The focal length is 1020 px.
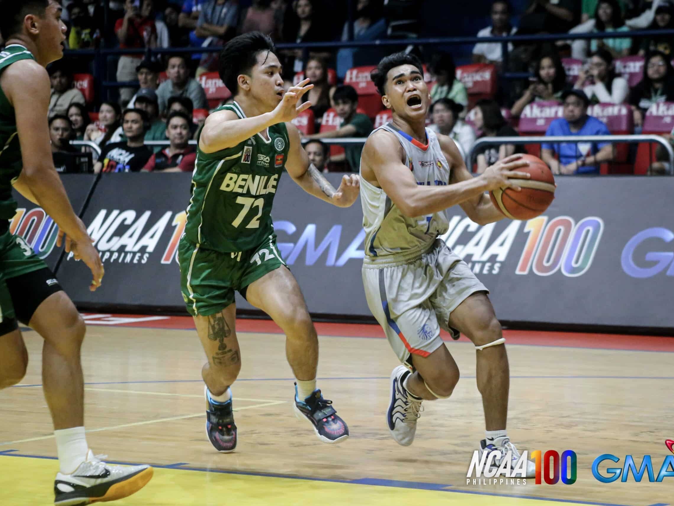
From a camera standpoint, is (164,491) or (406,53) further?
(406,53)

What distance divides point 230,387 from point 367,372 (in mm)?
1177

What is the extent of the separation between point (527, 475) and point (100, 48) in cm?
1302

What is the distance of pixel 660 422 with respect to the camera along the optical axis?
589 centimetres

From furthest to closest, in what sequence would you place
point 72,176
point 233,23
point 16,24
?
point 233,23 > point 72,176 > point 16,24

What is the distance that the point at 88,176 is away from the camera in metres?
12.4

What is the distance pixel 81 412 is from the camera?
4.25 meters

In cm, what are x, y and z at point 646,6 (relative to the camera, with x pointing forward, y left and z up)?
(1266, -385, 306)

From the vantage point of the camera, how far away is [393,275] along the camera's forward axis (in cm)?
530

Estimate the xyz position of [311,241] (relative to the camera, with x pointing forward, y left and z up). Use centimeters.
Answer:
(1097, 27, 13)

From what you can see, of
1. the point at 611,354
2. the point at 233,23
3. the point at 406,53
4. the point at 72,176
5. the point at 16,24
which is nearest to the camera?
the point at 16,24

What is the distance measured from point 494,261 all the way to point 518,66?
3.95 metres

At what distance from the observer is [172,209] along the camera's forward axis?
1165cm

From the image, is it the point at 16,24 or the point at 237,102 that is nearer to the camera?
the point at 16,24

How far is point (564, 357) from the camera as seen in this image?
28.1ft

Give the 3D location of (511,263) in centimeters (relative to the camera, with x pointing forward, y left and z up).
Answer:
(1006, -172, -11)

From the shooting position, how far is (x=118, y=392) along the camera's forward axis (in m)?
7.14

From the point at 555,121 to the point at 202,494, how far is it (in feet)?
25.8

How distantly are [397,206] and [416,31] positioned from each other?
9401 millimetres

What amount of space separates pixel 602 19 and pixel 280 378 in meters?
7.19

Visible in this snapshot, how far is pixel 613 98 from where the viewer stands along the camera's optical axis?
11710mm

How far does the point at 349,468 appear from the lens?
4.89 metres

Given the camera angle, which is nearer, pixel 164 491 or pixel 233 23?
pixel 164 491
